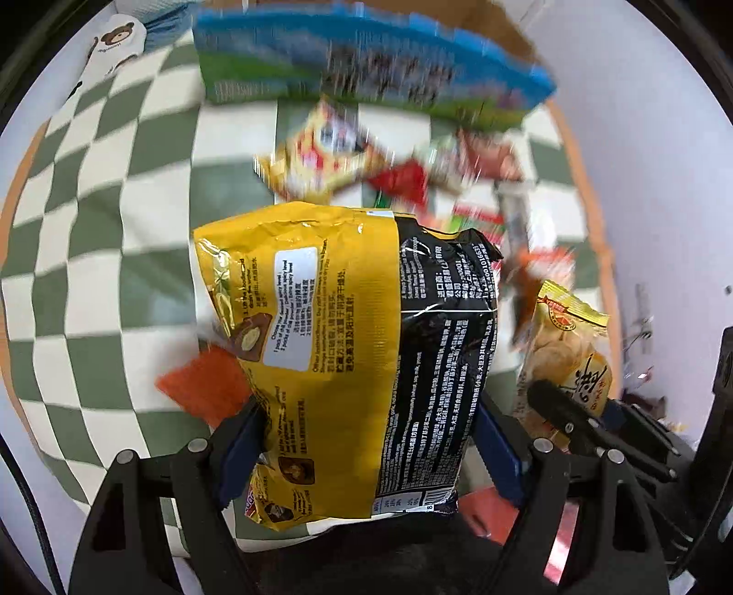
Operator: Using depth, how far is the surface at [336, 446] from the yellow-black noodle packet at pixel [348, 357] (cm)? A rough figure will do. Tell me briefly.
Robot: The distance from the surface at [336, 446] to the yellow-black noodle packet at pixel [348, 357] is 3cm.
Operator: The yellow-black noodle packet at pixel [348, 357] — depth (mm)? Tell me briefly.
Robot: The depth of the yellow-black noodle packet at pixel [348, 357] is 86mm.
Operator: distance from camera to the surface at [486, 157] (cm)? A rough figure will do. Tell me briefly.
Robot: The distance between the lens and the surface at [486, 157] is 28cm.
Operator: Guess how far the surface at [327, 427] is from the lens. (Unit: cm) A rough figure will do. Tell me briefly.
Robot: The estimated depth of the surface at [327, 427] from the camera is 9cm.
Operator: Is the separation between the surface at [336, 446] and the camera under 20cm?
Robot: yes
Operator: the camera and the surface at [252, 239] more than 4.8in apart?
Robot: no
